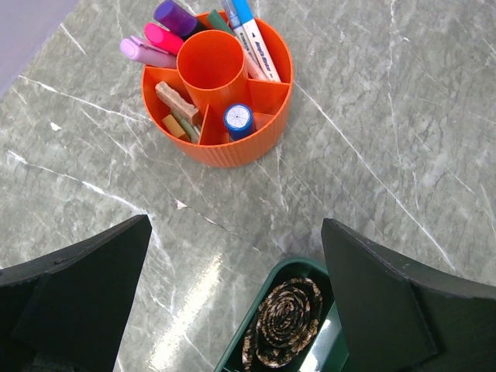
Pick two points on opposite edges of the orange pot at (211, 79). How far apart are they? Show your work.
Physical span ≈ 15.1 cm
Edges: (166, 135), (290, 55)
Apparent span = sqrt((290 - 166)^2 + (135 - 55)^2) = 148 px
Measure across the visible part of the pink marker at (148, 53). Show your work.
Physical span ≈ 1.8 cm
Edges: (145, 63), (151, 44)
Apparent span = sqrt((151 - 145)^2 + (63 - 44)^2) = 20 px
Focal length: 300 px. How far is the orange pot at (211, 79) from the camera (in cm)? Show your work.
Depth = focal length * physical span / apparent span = 300 * 15.1 / 148 = 30.6 cm
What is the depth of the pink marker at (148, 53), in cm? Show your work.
Depth = focal length * physical span / apparent span = 300 * 1.8 / 20 = 27.0 cm
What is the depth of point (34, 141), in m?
0.388
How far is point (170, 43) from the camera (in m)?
0.284
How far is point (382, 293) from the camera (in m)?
0.084
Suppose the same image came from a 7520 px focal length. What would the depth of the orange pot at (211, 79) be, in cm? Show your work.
Depth = focal length * physical span / apparent span = 7520 * 15.1 / 148 = 767.2 cm
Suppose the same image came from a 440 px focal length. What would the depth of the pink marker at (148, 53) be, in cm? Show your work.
Depth = focal length * physical span / apparent span = 440 * 1.8 / 20 = 39.6 cm
